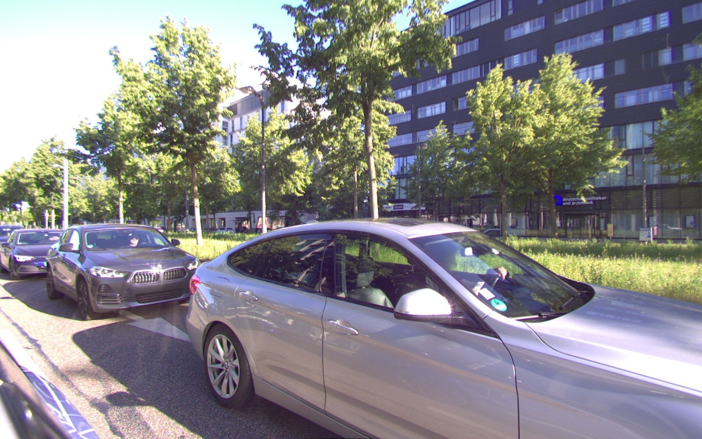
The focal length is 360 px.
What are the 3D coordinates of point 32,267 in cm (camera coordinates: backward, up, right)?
(-1010, -134, -867)

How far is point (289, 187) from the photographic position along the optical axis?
33.3 m

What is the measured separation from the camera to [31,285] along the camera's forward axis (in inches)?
374

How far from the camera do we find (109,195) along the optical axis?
185 feet

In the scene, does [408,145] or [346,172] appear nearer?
[346,172]

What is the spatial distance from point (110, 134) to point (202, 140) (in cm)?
1073

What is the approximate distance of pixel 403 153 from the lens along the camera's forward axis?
5160cm

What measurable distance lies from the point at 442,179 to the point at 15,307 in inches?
1174

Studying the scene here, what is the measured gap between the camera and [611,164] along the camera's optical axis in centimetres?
2789

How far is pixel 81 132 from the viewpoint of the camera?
71.2ft

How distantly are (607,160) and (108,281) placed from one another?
33.0 metres

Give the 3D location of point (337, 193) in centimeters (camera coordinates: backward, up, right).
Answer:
(-3753, 247, -84)

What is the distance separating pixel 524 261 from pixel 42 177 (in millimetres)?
43346

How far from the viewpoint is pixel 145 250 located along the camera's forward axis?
665 centimetres

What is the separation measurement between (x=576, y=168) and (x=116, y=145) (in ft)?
96.5

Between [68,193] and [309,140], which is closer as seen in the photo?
[309,140]

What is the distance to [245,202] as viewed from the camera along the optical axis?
51.6 meters

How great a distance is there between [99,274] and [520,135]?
59.1 ft

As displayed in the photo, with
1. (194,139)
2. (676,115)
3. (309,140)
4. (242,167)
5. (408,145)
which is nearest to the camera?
(309,140)

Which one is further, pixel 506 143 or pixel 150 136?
pixel 506 143

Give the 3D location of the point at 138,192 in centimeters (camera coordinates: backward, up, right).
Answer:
(-5096, 345, -2890)

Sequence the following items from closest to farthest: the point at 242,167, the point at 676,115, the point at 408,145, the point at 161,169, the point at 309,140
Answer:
the point at 309,140
the point at 676,115
the point at 242,167
the point at 161,169
the point at 408,145

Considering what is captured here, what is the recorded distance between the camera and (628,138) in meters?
35.3
